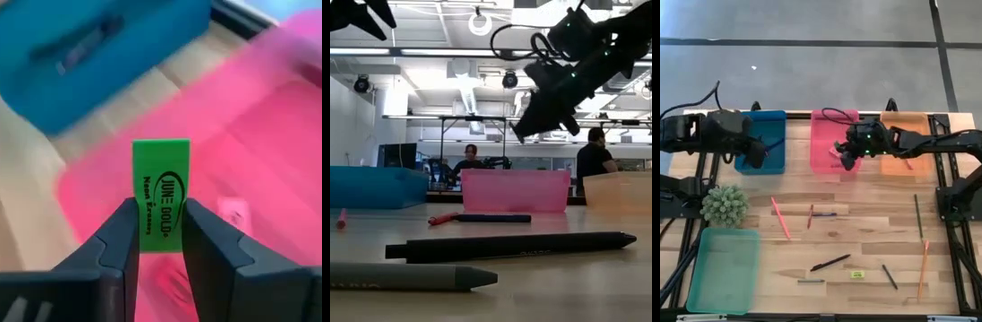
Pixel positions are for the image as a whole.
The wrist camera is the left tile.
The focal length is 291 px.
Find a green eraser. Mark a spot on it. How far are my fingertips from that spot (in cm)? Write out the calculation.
Where the fingertips would meet: pixel (163, 211), depth ≈ 10.9 cm
Green eraser: pixel (162, 193), depth ≈ 9.7 cm
Ahead = object depth - fingertip depth = 9.7 - 10.9 = -1.2 cm
Right of the fingertips ≈ -0.1 cm
Down from the fingertips ≈ -0.8 cm
Total distance = sqrt(ahead^2 + right^2 + down^2) = sqrt((-1.2)^2 + (-0.1)^2 + (-0.8)^2) = 1.4 cm
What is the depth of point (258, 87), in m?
0.28
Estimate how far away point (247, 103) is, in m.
0.28
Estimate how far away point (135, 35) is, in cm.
28.9
